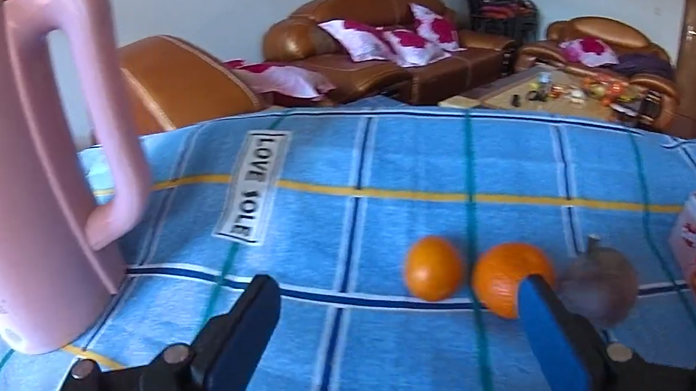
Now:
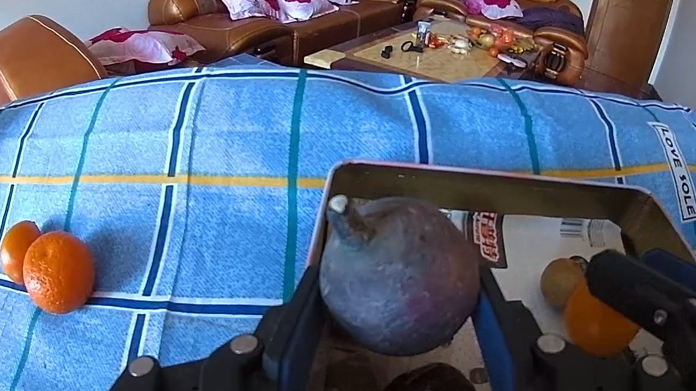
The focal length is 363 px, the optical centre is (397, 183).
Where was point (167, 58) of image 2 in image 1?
[310, 93]
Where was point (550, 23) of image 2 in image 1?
[644, 69]
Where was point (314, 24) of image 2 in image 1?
[431, 70]
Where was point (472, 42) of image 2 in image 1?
[586, 92]
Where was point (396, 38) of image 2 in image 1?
[518, 87]
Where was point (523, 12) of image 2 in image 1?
[618, 59]
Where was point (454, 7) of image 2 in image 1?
[554, 55]
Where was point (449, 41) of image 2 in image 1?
[566, 91]
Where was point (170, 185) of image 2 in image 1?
[571, 206]
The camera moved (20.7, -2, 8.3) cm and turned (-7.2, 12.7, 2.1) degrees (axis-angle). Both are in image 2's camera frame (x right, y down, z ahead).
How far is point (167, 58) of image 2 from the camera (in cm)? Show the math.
In image 1: (310, 93)
Lens distortion: too large to triangulate
Depth ≈ 99.5 cm
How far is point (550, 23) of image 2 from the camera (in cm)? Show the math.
In image 1: (644, 69)
Lens distortion: too large to triangulate
Depth ≈ 272.9 cm
